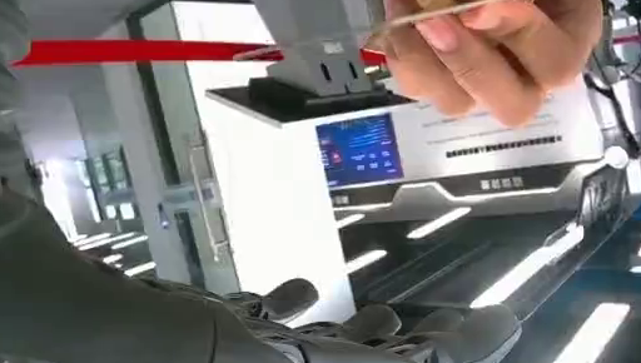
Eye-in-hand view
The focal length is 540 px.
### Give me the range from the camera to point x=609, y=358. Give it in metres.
2.937 metres

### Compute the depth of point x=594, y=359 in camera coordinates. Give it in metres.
2.698 metres

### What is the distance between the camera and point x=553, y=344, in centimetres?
317.9 centimetres

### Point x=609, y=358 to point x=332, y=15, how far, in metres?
2.647 metres

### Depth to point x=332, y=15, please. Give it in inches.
57.2 inches

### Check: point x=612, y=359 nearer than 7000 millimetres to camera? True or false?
true

